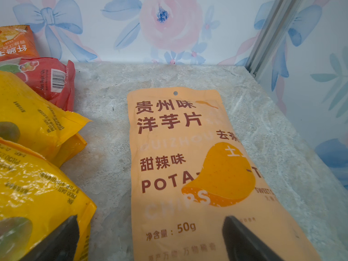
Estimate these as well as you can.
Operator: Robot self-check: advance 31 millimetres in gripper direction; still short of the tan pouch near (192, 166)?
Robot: yes
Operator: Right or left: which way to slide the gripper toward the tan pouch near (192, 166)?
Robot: right
